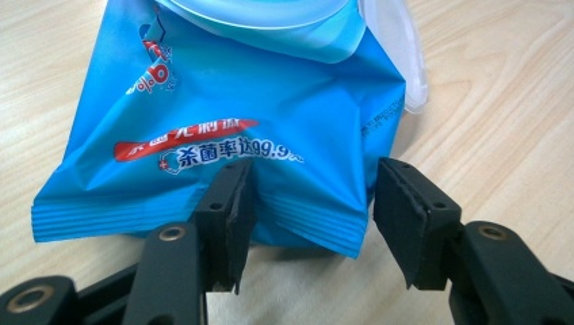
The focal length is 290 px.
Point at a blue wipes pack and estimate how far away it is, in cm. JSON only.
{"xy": [206, 95], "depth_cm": 9.2}
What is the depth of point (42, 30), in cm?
21.2
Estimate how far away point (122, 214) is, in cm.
8.5
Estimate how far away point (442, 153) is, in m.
0.148
